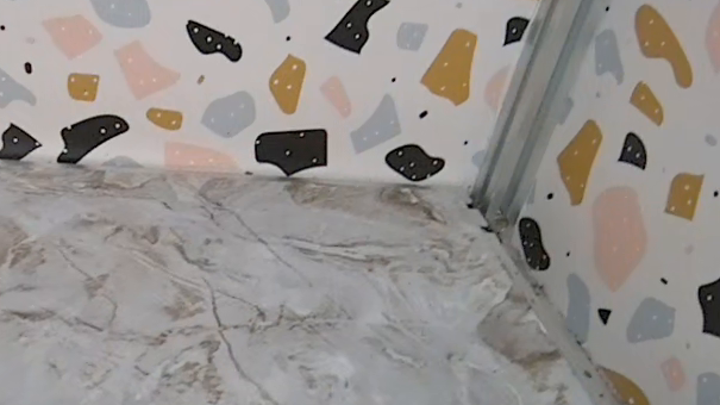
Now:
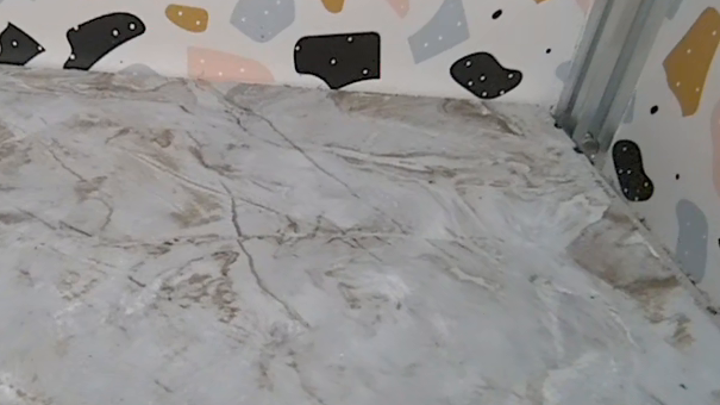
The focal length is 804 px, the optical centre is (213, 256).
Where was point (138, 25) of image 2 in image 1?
[122, 125]
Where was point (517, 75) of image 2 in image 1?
[440, 162]
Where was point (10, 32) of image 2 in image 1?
[11, 131]
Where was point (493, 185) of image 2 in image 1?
[419, 271]
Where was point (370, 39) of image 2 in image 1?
[318, 135]
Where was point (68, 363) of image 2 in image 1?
out of view
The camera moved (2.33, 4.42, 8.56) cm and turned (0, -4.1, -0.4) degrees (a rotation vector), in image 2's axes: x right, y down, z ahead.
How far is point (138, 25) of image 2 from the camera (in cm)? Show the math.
In image 1: (122, 125)
Lens distortion: small, but non-square pixels can throw off triangulation
Depth: about 49.1 cm
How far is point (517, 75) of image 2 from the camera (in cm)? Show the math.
In image 1: (440, 162)
Lens distortion: small, but non-square pixels can throw off triangulation
Depth: about 52.9 cm
